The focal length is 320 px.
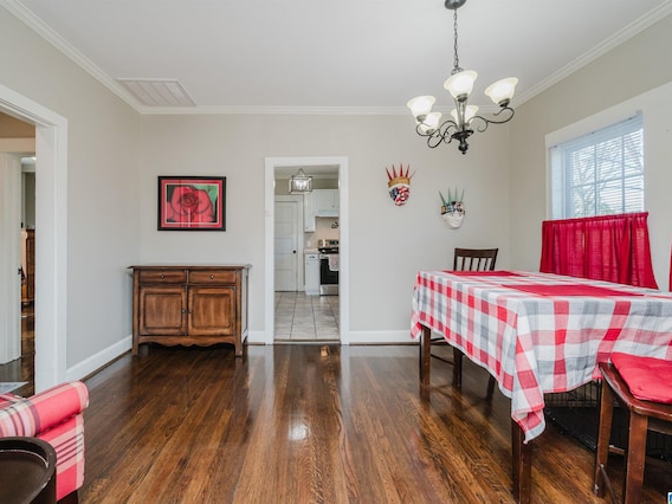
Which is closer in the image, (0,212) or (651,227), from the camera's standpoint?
(651,227)

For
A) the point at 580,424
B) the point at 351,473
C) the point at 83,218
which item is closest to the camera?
the point at 351,473

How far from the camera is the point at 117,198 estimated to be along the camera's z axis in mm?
2990

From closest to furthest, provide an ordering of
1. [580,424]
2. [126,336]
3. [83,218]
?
[580,424], [83,218], [126,336]

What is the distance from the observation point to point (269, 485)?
1.41 m

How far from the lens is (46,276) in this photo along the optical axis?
2230 mm

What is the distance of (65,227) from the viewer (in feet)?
7.59

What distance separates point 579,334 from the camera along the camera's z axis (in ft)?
4.52

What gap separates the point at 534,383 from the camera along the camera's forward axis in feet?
4.20

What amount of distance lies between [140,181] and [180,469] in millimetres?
2943

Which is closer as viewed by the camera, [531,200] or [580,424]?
[580,424]

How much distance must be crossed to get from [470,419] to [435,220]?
210 cm

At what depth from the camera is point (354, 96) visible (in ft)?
10.5

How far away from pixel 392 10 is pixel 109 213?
9.23 ft

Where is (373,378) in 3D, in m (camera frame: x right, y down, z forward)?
(0.29, 1.01, 2.63)

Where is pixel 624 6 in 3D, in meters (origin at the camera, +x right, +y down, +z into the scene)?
(1.79, -1.54, 2.13)

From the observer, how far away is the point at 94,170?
2642 millimetres

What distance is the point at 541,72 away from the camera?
2.92 meters

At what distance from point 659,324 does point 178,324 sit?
3.30 m

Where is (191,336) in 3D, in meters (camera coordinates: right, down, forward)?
(-1.39, 0.81, 3.03)

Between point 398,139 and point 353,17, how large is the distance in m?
1.59

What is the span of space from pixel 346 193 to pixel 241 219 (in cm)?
117

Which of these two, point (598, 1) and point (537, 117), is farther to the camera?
point (537, 117)
